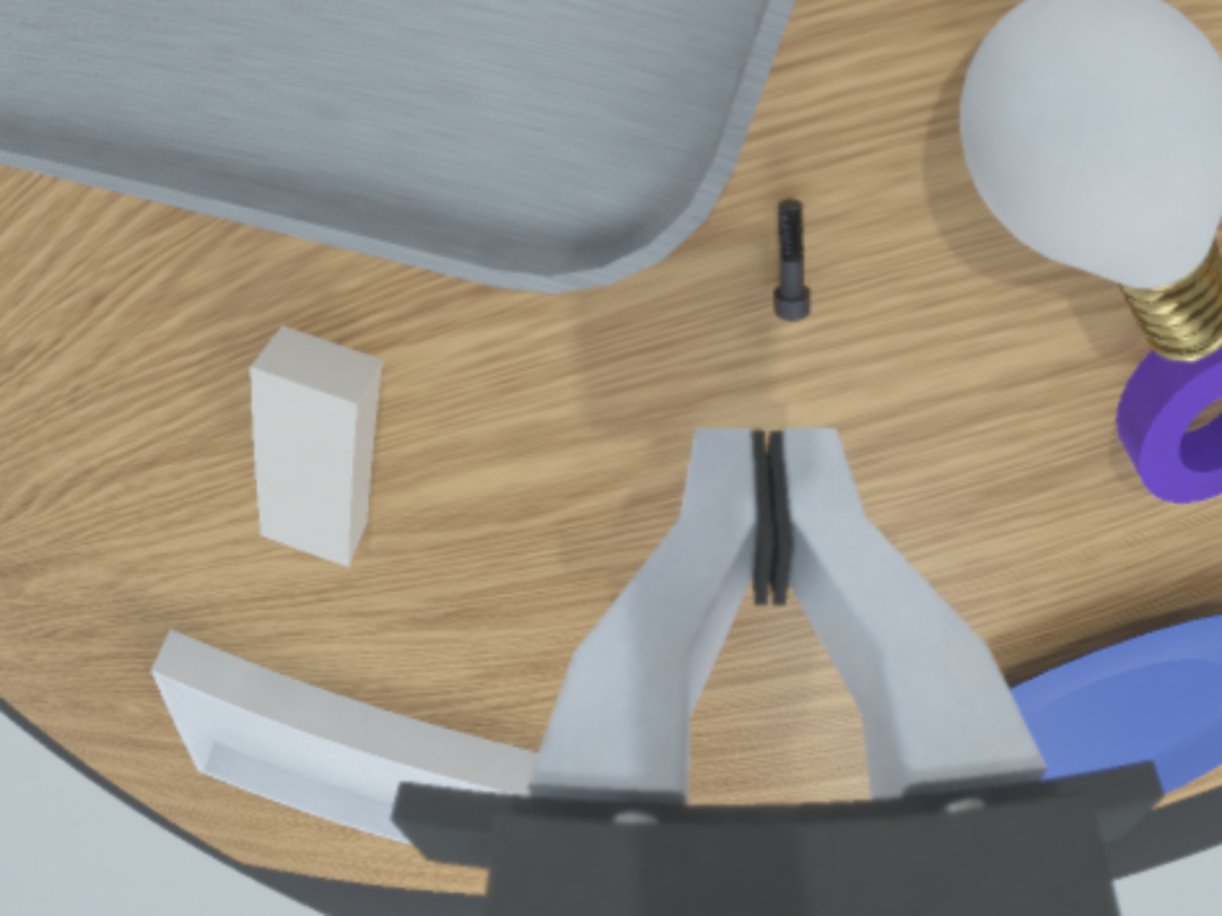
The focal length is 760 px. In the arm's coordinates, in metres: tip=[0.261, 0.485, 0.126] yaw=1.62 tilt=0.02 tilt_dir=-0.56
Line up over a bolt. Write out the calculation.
Bolt: pixel (792, 265)
Where the gripper would land: (752, 271)
Gap right in the image ~ 0.008 m
Gap up in the image ~ 0.007 m
Image right, in the arm's axes = (cos(yaw), sin(yaw)) = (cos(1.62), sin(1.62)) = (-0.049, 0.999)
Image up, in the arm's axes = (-sin(yaw), cos(yaw)) = (-0.999, -0.049)
Move = gap right * image right + gap up * image up = 0.008 * (-0.049, 0.999) + 0.007 * (-0.999, -0.049) = (-0.007, 0.008) m
Goal = tip + move = (0.261, 0.485) + (-0.007, 0.008) = (0.254, 0.493) m
Distance to move = sqrt((-0.007)**2 + 0.008**2) = 0.011 m
Lined up already (within 0.02 m)? 0.011 < 0.02, so yes
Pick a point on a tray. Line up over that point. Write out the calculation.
Tray: pixel (307, 761)
Where the gripper would land: (752, 271)
Gap right in the image ~ -0.259 m
Gap up in the image ~ -0.334 m
Image right, in the arm's axes = (cos(yaw), sin(yaw)) = (cos(1.62), sin(1.62)) = (-0.049, 0.999)
Image up, in the arm's axes = (-sin(yaw), cos(yaw)) = (-0.999, -0.049)
Move = gap right * image right + gap up * image up = -0.259 * (-0.049, 0.999) + (-0.334) * (-0.999, -0.049) = (0.346, -0.242) m
Goal = tip + move = (0.261, 0.485) + (0.346, -0.242) = (0.607, 0.243) m
Distance to move = sqrt(0.346**2 + (-0.242)**2) = 0.422 m
Lined up already (within 0.02 m)? 0.422 >= 0.02, so no
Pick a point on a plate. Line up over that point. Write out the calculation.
Plate: pixel (1174, 696)
Where the gripper would land: (752, 271)
Gap right in the image ~ 0.232 m
Gap up in the image ~ -0.234 m
Image right, in the arm's axes = (cos(yaw), sin(yaw)) = (cos(1.62), sin(1.62)) = (-0.049, 0.999)
Image up, in the arm's axes = (-sin(yaw), cos(yaw)) = (-0.999, -0.049)
Move = gap right * image right + gap up * image up = 0.232 * (-0.049, 0.999) + (-0.234) * (-0.999, -0.049) = (0.222, 0.243) m
Goal = tip + move = (0.261, 0.485) + (0.222, 0.243) = (0.483, 0.728) m
Distance to move = sqrt(0.222**2 + 0.243**2) = 0.329 m
Lined up already (within 0.02 m)? 0.329 >= 0.02, so no
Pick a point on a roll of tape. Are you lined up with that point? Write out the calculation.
Roll of tape: pixel (1218, 442)
Where the gripper would land: (752, 271)
Gap right in the image ~ 0.153 m
Gap up in the image ~ -0.050 m
Image right, in the arm's axes = (cos(yaw), sin(yaw)) = (cos(1.62), sin(1.62)) = (-0.049, 0.999)
Image up, in the arm's axes = (-sin(yaw), cos(yaw)) = (-0.999, -0.049)
Move = gap right * image right + gap up * image up = 0.153 * (-0.049, 0.999) + (-0.050) * (-0.999, -0.049) = (0.042, 0.155) m
Goal = tip + move = (0.261, 0.485) + (0.042, 0.155) = (0.303, 0.640) m
Distance to move = sqrt(0.042**2 + 0.155**2) = 0.161 m
Lined up (within 0.02 m)? 0.161 >= 0.02, so no
